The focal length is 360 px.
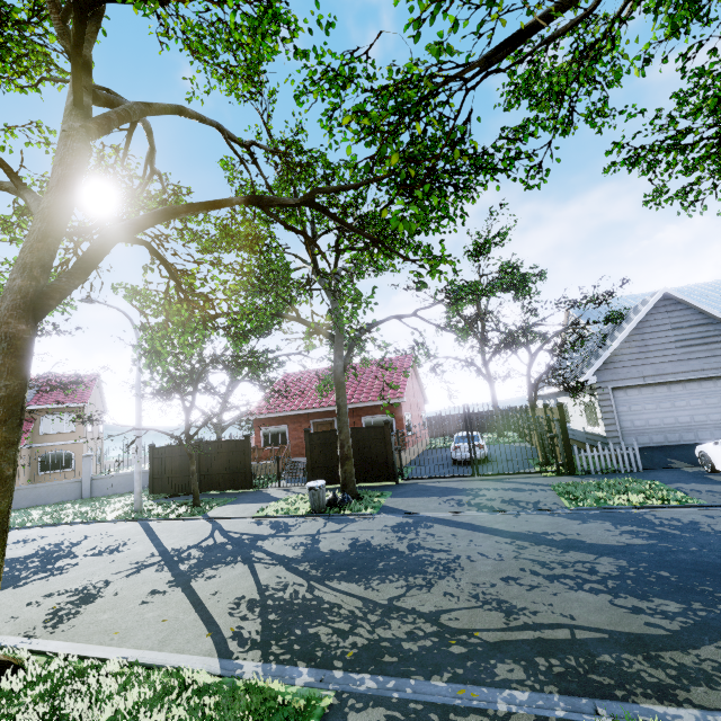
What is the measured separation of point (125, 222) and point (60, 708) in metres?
6.43

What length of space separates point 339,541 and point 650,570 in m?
6.13

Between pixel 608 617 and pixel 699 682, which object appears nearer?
pixel 699 682

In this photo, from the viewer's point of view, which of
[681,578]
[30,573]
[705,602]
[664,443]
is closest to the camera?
[705,602]

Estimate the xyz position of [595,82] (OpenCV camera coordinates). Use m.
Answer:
(7.48, -8.84, 11.48)

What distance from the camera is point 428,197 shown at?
27.1 feet

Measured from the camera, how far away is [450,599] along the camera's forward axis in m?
5.58

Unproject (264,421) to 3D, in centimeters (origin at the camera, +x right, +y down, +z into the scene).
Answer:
(-632, 403, 2367)

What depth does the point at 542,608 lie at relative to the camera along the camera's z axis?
16.7 feet

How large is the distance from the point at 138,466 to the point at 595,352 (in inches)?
825

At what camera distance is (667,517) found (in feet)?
26.9

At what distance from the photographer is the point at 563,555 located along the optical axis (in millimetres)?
6719

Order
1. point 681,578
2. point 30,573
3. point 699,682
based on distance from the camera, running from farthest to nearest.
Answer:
point 30,573 > point 681,578 > point 699,682

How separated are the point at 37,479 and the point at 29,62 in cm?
3014

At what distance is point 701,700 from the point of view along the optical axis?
337cm

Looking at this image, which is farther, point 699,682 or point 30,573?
point 30,573

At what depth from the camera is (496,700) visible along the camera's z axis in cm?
361

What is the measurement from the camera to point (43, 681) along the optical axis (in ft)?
14.9

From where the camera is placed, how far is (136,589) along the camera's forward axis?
721cm

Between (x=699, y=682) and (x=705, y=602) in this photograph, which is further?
(x=705, y=602)

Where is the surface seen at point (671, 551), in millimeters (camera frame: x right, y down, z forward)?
(5569, 3414, 6445)

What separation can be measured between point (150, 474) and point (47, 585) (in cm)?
1176

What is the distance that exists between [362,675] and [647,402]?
51.0 feet
